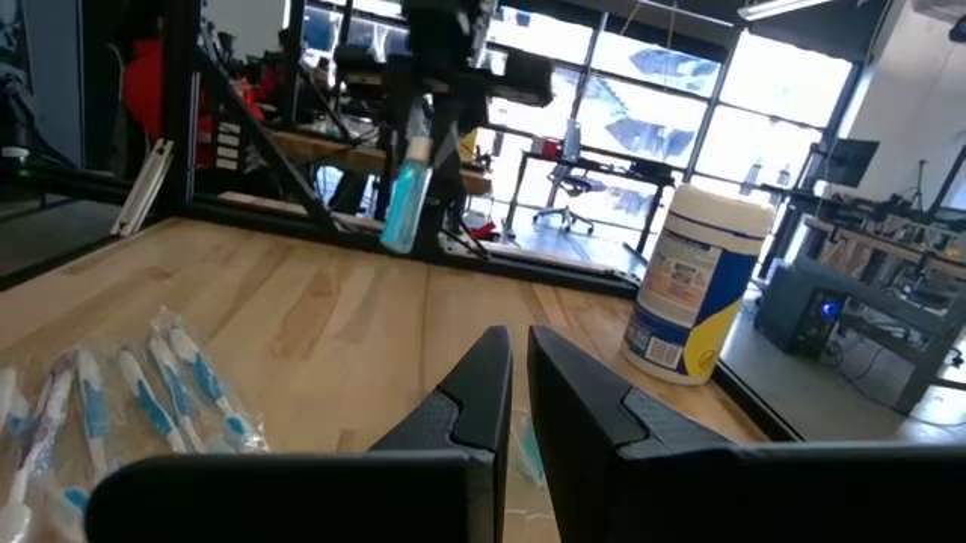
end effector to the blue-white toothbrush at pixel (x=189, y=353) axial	9.9 inches.
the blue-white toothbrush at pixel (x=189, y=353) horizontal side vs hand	Left.
